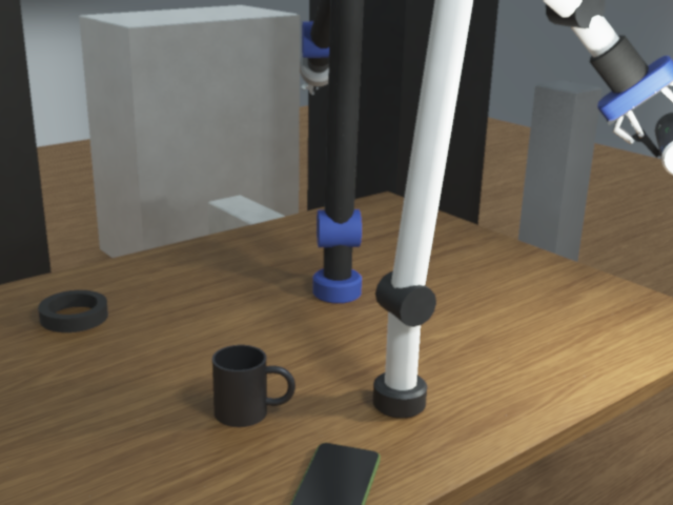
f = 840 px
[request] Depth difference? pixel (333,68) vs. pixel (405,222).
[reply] 23.4 cm.
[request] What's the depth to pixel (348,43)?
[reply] 120.3 cm.
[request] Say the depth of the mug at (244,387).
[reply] 101.5 cm.
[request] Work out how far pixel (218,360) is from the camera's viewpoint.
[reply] 105.2 cm.
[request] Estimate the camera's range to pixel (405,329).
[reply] 103.0 cm.
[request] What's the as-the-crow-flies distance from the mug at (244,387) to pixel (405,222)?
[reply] 27.9 cm.
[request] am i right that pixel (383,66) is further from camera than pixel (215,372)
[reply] Yes.
